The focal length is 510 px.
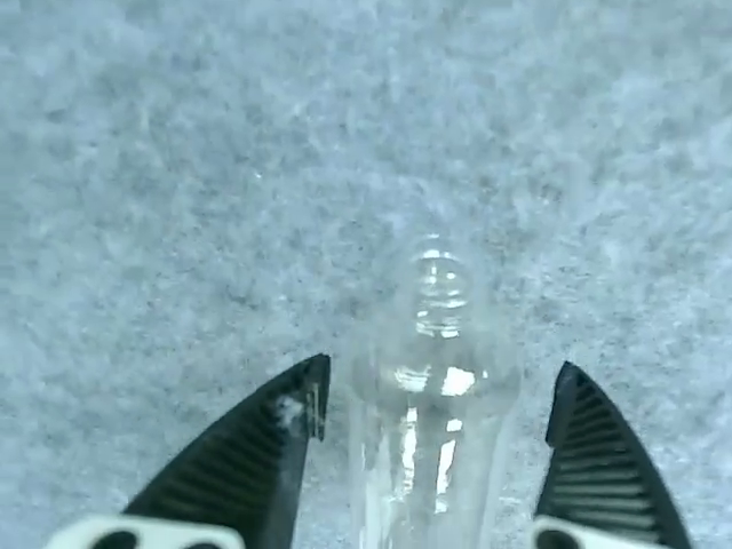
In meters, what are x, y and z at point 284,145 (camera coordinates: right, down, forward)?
(-0.021, -0.029, 0.117)

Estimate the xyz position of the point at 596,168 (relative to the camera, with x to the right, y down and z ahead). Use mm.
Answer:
(47, -23, 113)

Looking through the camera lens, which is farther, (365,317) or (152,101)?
(365,317)

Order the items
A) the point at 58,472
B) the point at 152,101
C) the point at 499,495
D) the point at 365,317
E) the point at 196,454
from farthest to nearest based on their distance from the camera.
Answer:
the point at 58,472, the point at 499,495, the point at 365,317, the point at 152,101, the point at 196,454

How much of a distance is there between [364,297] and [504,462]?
71 mm

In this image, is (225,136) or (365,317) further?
(365,317)

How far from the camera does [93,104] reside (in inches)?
4.59

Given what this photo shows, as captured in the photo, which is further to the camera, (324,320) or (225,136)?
(324,320)

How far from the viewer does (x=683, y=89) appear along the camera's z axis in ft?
0.336

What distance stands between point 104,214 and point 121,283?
0.069 ft

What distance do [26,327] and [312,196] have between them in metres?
0.103

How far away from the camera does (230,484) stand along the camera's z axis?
0.282ft

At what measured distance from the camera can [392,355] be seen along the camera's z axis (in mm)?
139

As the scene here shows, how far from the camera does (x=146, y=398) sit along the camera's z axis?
16.9 centimetres

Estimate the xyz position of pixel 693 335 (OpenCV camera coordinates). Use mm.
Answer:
(80, 15, 132)

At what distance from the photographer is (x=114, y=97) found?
115 millimetres

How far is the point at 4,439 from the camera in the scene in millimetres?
190

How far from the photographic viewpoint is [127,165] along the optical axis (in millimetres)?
124

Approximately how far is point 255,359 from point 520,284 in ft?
0.262

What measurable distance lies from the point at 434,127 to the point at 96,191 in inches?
3.33

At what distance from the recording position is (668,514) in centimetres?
7.6

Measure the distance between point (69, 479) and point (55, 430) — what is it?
0.029 meters

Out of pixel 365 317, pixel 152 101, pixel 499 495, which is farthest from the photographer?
pixel 499 495
